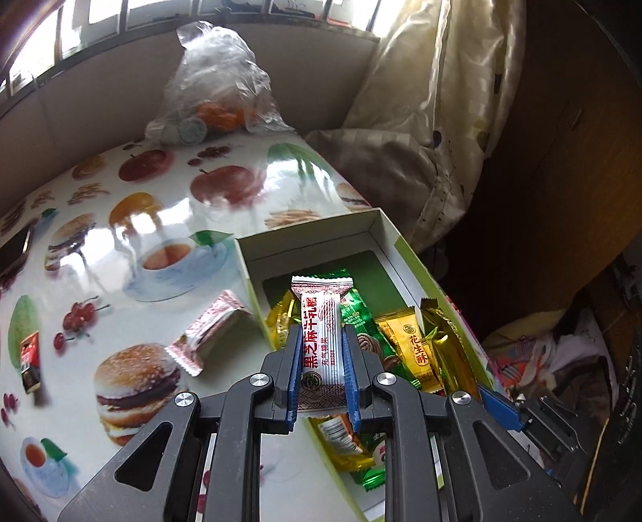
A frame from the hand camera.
### Which is farther from the spot the photo was taken from, the fruit-printed table @ [120, 249] or the white-and-red candy bar @ [323, 341]?
the fruit-printed table

### How much further from the lens than the pink wrapped candy @ [211, 331] is the open box @ [313, 237]?
approx. 6.9 cm

### If you measured from the camera, would the gold wrapper @ [445, 349] or the spot at [291, 141] be closer?
the gold wrapper @ [445, 349]

### Camera-to-spot at [376, 457] range?
approx. 13.3 cm

### Of the spot at [244, 409] and the spot at [200, 380], which sits deeper in the scene?
the spot at [200, 380]

### Looking at this photo, what's the depth of the spot at [112, 197]?
approx. 23.0 cm

### Does the spot at [124, 356] appear closer to the camera than the spot at [154, 294] in this picture? Write 1 for yes and 0 for no.
1

### In three-dimensional space, how far apart are the open box @ [313, 237] and the pink wrapped candy @ [211, 331]?
approx. 12.4 cm

